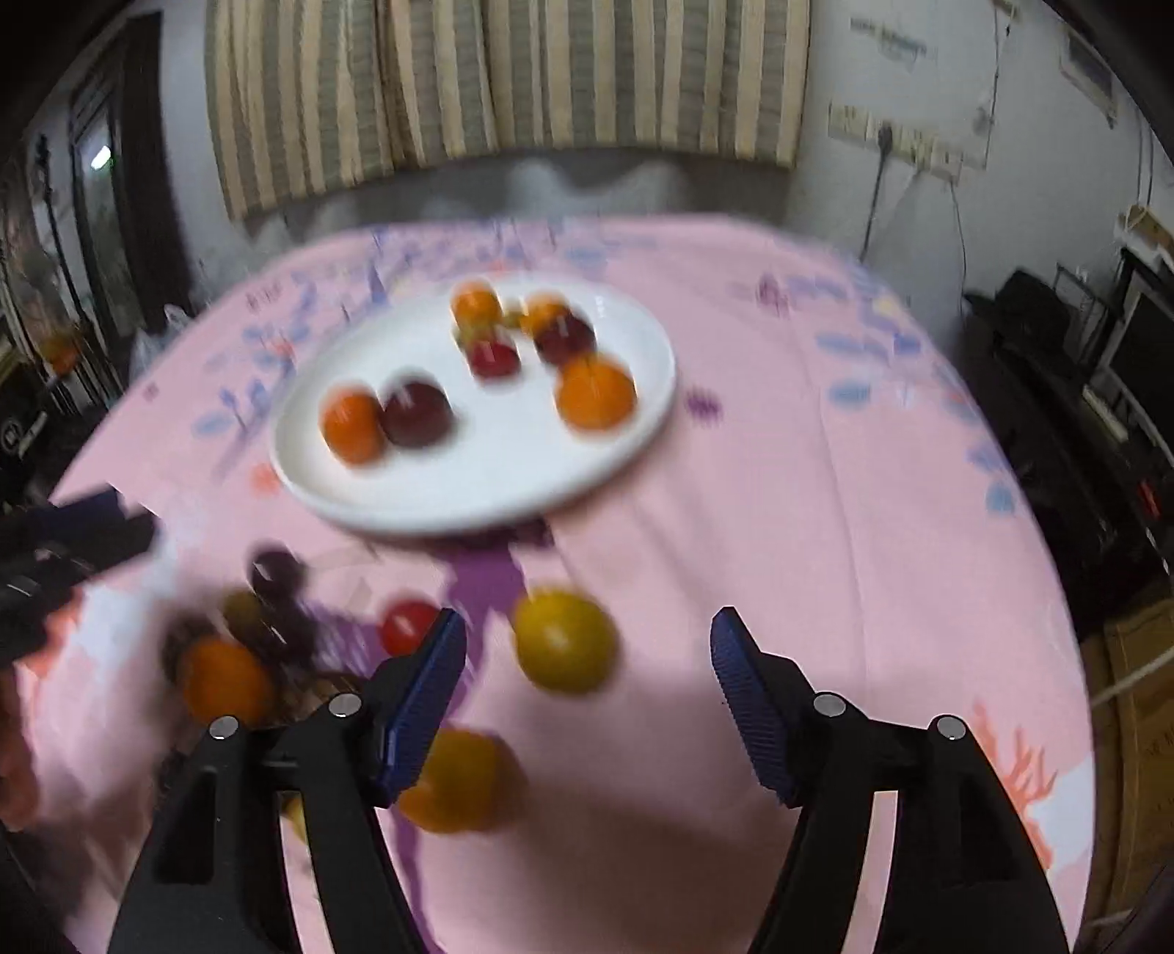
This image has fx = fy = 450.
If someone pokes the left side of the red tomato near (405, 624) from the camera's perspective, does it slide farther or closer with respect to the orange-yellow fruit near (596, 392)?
closer

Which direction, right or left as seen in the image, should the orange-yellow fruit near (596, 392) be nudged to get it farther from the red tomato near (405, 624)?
right

